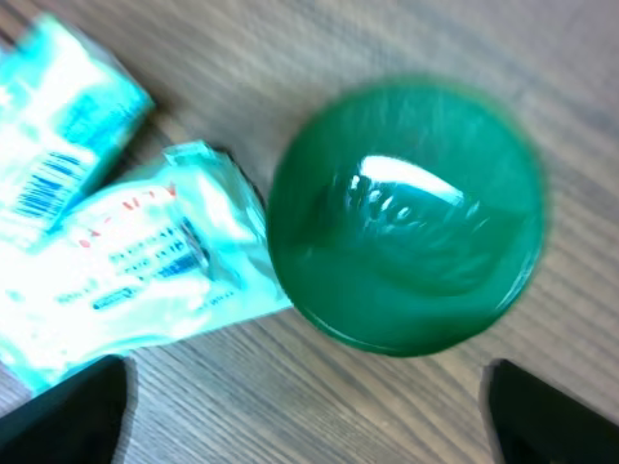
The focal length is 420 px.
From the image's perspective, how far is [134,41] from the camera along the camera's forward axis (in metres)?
0.168

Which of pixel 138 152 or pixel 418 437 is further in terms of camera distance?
pixel 418 437

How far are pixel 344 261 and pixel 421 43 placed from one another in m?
0.117

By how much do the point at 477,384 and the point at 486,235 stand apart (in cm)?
12.7

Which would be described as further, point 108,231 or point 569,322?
point 569,322

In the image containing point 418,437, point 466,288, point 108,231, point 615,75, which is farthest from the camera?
point 418,437

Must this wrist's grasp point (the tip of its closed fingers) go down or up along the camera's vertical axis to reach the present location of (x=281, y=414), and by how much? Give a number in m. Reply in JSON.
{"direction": "down", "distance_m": 0.050}

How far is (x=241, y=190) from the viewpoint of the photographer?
0.164 metres

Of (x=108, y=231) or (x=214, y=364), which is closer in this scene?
(x=108, y=231)

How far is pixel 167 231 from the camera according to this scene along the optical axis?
0.150 metres

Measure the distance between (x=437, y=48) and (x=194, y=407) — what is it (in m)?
0.190

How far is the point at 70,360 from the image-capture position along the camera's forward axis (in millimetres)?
163

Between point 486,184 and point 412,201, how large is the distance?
1.7 centimetres

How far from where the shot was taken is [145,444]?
0.195 m

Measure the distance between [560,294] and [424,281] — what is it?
0.126 m

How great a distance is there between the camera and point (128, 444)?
0.640 feet

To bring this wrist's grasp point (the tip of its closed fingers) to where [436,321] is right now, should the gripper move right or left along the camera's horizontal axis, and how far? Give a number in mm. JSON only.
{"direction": "right", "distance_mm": 30}

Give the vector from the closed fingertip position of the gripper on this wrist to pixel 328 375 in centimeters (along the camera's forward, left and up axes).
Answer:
(9.6, -0.8, -3.1)

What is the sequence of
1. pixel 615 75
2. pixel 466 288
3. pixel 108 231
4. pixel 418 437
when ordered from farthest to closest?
1. pixel 418 437
2. pixel 615 75
3. pixel 108 231
4. pixel 466 288

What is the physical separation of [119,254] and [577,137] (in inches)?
7.49

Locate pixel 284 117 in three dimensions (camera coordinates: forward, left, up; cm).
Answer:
(17.3, 1.0, 4.7)

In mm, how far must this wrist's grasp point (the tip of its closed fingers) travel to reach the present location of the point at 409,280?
33

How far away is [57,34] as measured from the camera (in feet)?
0.457

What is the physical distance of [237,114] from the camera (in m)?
0.172

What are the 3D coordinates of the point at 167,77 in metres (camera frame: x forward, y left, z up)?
(0.170, 0.058, 0.063)

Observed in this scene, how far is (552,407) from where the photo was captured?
7.2cm

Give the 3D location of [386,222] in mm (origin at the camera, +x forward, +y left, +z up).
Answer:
(94, -17, 2)
